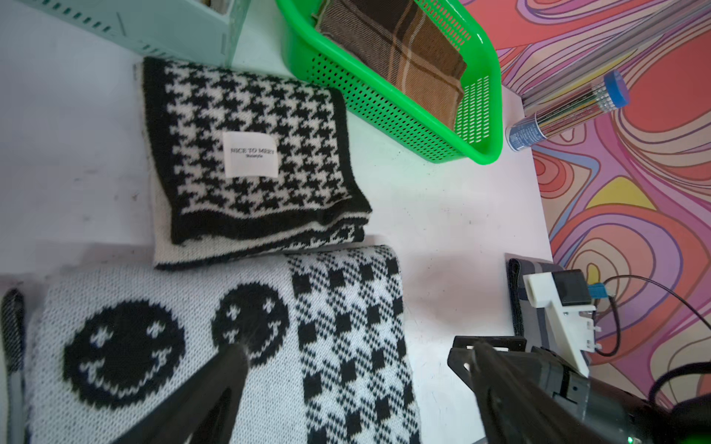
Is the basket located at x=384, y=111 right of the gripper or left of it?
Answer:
right
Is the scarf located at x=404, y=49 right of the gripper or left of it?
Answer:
right
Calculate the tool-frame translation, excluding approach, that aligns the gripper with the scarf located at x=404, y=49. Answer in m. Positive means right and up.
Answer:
(0.079, 0.135)
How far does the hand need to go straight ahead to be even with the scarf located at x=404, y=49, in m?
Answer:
0.410
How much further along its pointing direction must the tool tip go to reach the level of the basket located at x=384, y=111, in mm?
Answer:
301
